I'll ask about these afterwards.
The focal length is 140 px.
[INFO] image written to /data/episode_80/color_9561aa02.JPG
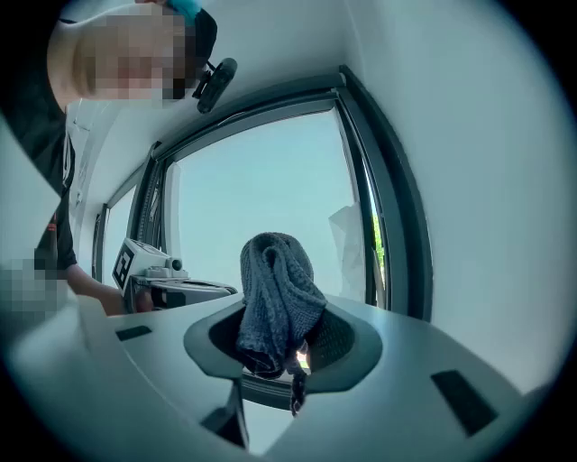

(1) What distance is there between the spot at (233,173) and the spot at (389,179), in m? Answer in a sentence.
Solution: A straight line from the spot at (233,173) to the spot at (389,179) would be 0.439m long.
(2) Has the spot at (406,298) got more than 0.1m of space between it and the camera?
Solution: Yes.
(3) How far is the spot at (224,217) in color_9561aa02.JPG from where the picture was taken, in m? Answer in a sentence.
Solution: The distance from the camera to the spot at (224,217) in color_9561aa02.JPG is 0.430m.
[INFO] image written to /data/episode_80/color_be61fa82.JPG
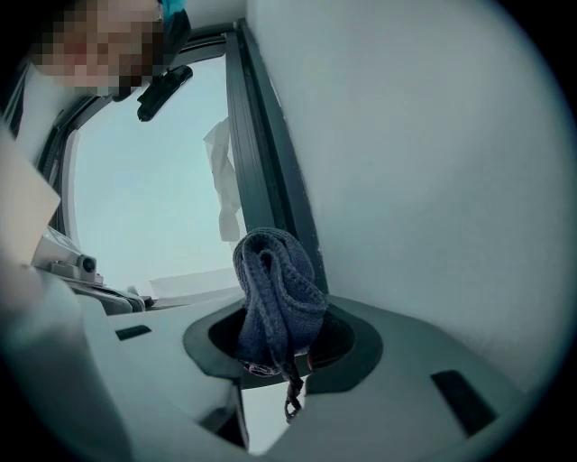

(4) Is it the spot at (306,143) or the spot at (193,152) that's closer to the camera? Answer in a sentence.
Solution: Comparing how far the spot at (306,143) and the spot at (193,152) are from the camera, the nearer is the spot at (306,143).
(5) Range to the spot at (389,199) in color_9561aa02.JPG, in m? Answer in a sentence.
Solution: The depth at the spot at (389,199) in color_9561aa02.JPG is 0.198m.
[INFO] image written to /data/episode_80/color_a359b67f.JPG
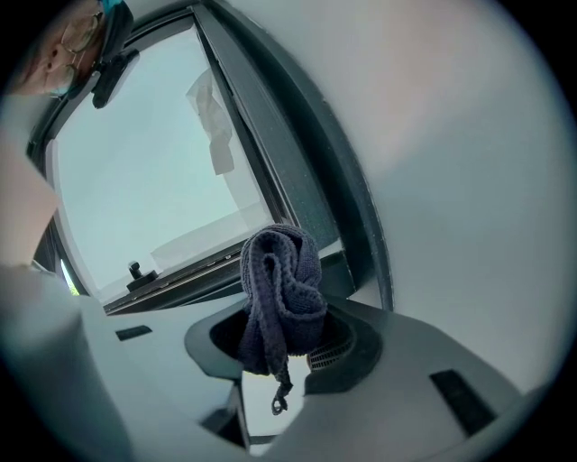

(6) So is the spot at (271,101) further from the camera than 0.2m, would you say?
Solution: No.
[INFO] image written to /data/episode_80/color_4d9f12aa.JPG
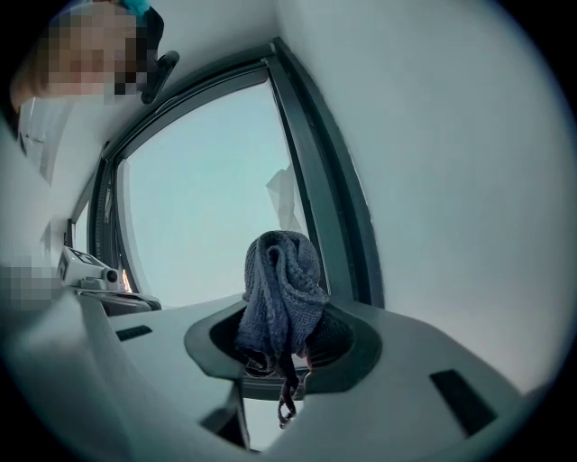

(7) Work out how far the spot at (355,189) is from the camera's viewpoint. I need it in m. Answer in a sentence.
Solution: The range from the camera to the spot at (355,189) is 0.147m.
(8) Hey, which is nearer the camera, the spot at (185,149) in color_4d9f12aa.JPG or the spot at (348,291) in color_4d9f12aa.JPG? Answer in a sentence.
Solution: Between the spot at (185,149) in color_4d9f12aa.JPG and the spot at (348,291) in color_4d9f12aa.JPG, the lens is nearest to the spot at (348,291) in color_4d9f12aa.JPG.
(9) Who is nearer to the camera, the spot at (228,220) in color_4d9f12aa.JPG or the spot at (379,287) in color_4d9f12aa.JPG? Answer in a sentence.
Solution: Comparing how far the spot at (228,220) in color_4d9f12aa.JPG and the spot at (379,287) in color_4d9f12aa.JPG are from the camera, the nearer is the spot at (379,287) in color_4d9f12aa.JPG.
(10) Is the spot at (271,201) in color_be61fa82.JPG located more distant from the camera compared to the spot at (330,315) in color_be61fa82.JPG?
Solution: Yes.
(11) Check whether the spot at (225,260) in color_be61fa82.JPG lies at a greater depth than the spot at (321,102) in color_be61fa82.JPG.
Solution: Yes.
